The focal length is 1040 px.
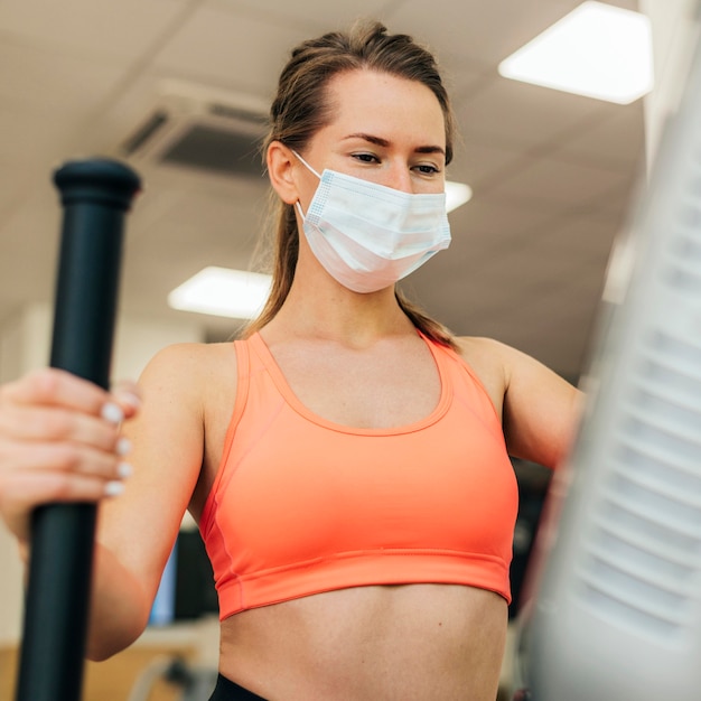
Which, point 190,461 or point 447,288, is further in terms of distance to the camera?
point 447,288

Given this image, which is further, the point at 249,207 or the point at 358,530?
the point at 249,207

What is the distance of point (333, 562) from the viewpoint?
1.03 metres

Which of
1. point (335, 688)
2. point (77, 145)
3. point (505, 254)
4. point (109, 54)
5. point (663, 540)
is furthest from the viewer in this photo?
point (505, 254)

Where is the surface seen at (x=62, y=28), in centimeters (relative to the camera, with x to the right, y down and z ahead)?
(-92, -103, 333)

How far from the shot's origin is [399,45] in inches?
52.1

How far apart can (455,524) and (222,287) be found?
5278 mm

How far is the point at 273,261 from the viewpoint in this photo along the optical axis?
1459 mm

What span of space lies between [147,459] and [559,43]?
108 inches

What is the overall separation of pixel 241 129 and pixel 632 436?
3755 millimetres

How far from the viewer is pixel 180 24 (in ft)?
11.0

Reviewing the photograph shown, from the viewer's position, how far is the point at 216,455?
109cm

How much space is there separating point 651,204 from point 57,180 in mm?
242

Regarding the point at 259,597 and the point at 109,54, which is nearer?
the point at 259,597

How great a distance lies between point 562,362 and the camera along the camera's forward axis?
316 inches

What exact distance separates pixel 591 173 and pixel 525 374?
11.1ft

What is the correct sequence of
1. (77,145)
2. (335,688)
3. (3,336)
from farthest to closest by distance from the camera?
(3,336)
(77,145)
(335,688)

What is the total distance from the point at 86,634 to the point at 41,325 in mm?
6687

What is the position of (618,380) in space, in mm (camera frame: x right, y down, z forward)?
(76, 8, 296)

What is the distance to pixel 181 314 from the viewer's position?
682cm

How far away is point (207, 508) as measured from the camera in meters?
1.09

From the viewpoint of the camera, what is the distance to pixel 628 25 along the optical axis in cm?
330

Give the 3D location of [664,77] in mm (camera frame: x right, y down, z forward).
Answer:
(110, -96, 366)
